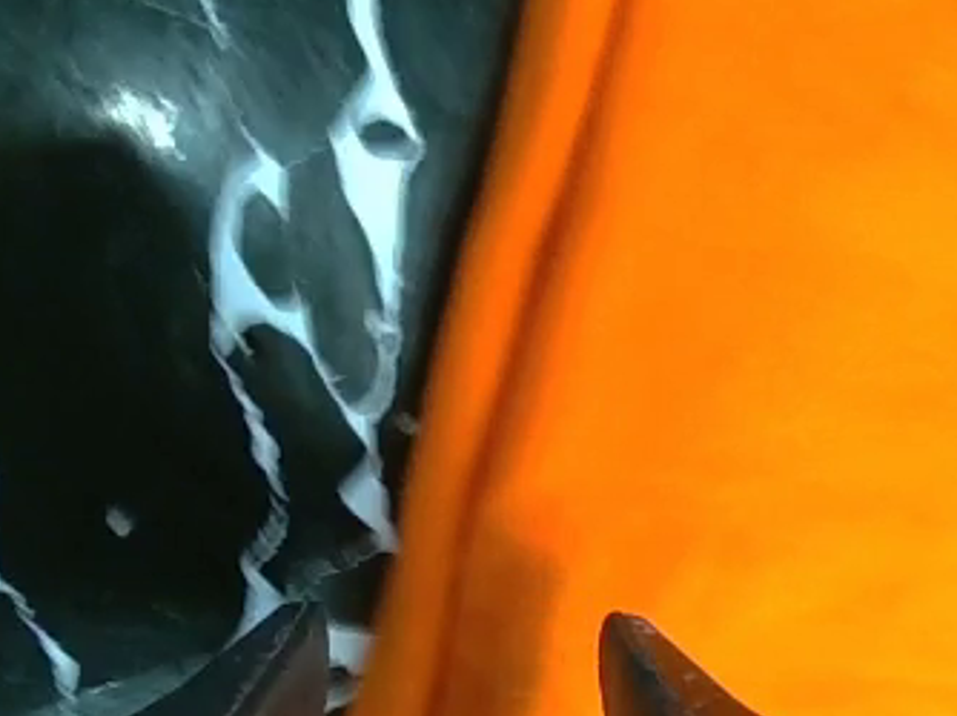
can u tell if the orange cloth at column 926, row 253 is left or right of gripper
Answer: right
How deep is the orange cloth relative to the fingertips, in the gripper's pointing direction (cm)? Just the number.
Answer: 5.5
